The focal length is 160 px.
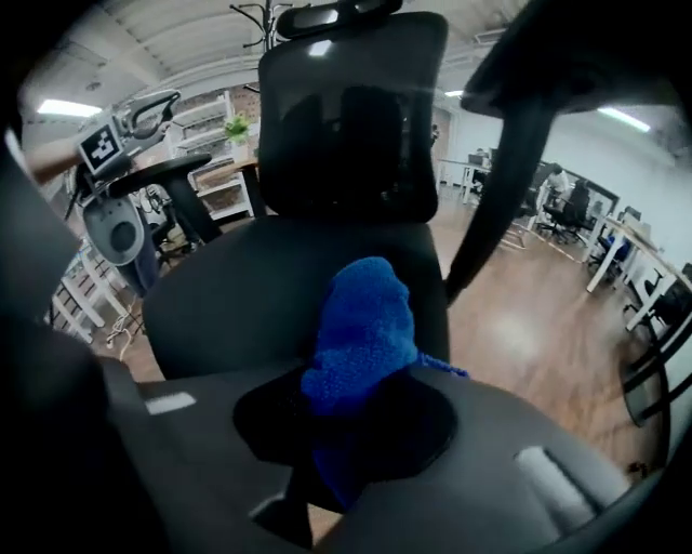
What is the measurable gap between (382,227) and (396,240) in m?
0.061

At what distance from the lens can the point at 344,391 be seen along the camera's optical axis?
6.7 centimetres

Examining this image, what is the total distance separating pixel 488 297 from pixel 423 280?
1044mm

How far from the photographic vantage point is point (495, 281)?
3.207ft

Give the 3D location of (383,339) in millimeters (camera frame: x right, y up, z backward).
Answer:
(17, -32, -78)

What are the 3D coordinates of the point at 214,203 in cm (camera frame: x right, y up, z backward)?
(-235.2, 125.3, -226.5)

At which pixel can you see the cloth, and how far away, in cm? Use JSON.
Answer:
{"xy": [361, 329], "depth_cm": 8.2}

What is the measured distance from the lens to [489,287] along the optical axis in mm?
938

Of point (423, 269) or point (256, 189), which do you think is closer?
point (423, 269)

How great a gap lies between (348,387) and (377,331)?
0.031 meters

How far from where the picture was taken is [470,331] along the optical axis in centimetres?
70.6

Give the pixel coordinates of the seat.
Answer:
[249,292]

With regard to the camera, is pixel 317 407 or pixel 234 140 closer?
pixel 317 407

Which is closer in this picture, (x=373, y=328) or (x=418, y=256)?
(x=373, y=328)

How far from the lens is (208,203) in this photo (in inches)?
86.96

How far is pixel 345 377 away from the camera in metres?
0.070

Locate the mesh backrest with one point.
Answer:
[353, 109]

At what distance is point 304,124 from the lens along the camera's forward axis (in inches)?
11.98

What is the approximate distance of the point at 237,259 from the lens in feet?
0.893

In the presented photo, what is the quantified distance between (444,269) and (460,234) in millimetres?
845
